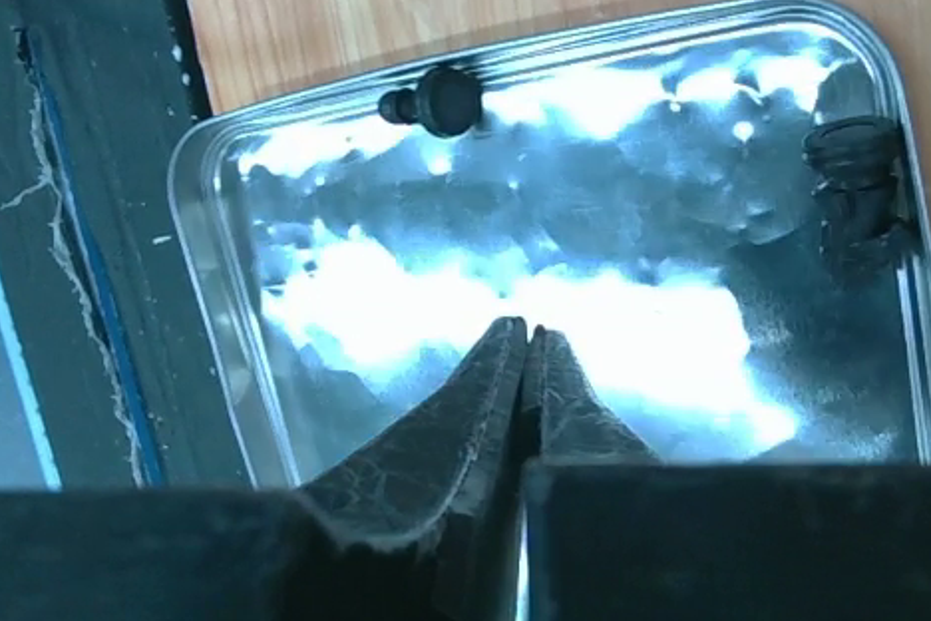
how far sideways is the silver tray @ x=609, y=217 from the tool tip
Right: 1.6 centimetres.
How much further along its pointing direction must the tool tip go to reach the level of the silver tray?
Around 4.2 centimetres.
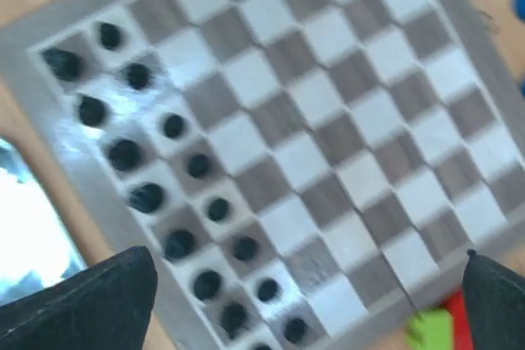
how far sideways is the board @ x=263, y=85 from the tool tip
Left: 3.6 centimetres.
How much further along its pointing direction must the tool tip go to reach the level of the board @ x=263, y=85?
Around 18.7 centimetres.
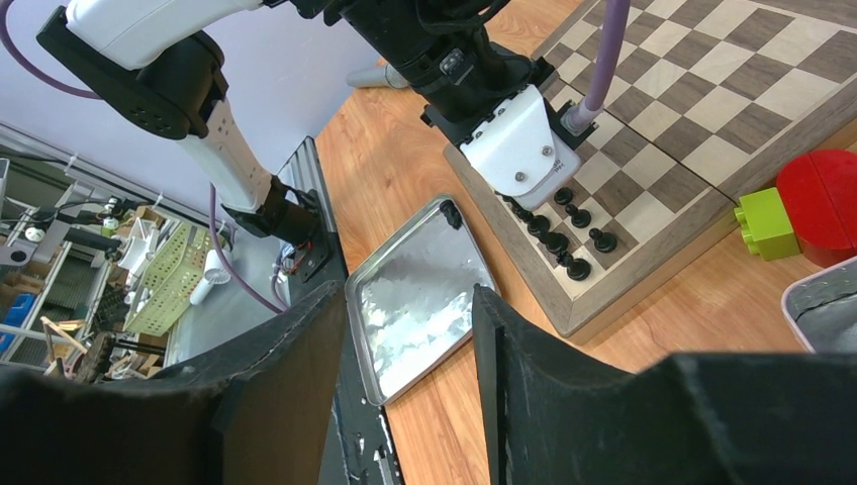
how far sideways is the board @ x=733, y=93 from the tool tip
Right: 22.2 centimetres.
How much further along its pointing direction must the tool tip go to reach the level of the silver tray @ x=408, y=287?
Around 19.2 centimetres.
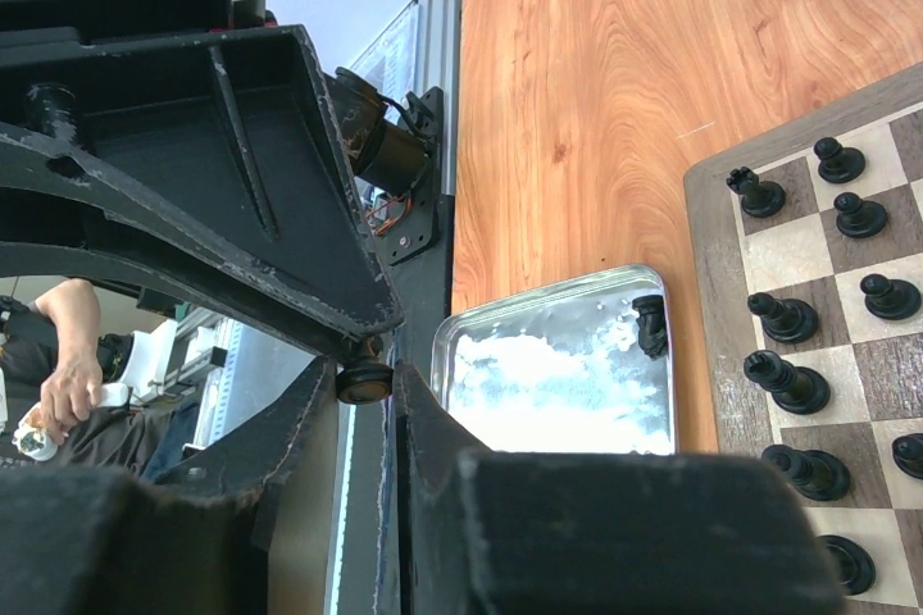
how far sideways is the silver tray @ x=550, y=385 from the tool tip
Right: 10.9 centimetres.
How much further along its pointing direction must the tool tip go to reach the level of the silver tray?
Around 10.4 centimetres.
